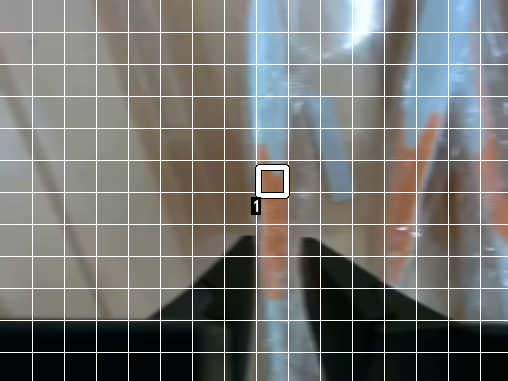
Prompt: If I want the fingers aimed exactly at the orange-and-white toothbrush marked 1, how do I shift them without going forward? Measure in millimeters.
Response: 2 left, then 17 up

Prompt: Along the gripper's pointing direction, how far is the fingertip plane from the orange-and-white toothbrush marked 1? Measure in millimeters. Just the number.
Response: 19

